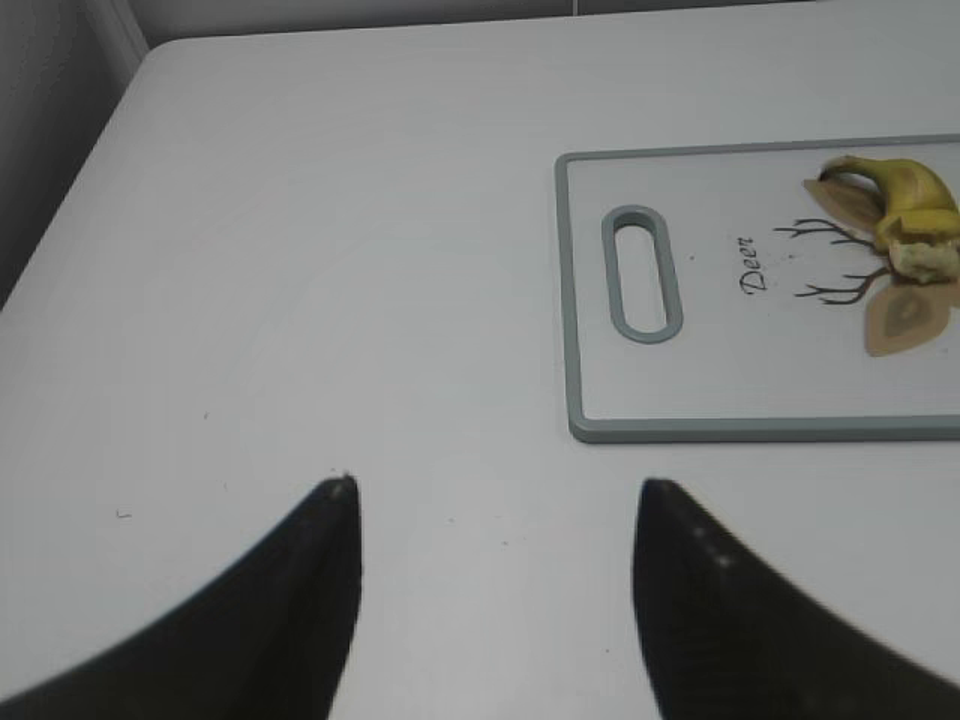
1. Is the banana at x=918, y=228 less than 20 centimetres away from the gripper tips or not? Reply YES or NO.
NO.
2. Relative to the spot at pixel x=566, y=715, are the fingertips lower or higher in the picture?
Higher.
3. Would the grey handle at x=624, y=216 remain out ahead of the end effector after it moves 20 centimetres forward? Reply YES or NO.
YES.
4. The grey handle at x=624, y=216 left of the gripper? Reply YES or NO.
NO.
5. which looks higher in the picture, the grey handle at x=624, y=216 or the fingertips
The grey handle at x=624, y=216.
